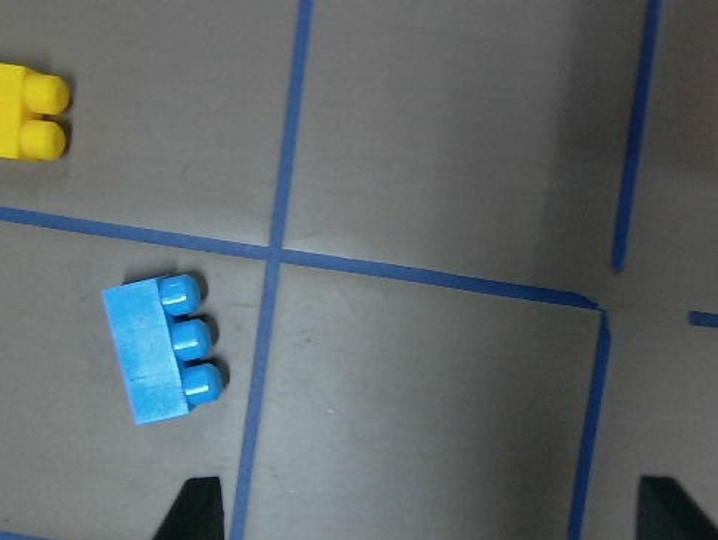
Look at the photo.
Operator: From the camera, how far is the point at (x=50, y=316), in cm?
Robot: Estimated at 50.0 centimeters.
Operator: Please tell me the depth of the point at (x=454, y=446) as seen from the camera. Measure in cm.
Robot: The camera is 49.2 centimeters from the point at (x=454, y=446).
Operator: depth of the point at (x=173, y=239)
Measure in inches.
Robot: It's about 19.3 inches away.
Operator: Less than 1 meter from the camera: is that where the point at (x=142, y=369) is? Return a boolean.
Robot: True
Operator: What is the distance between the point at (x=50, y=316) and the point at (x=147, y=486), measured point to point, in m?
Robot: I'd say 0.142 meters.
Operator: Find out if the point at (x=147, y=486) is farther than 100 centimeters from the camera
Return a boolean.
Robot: False
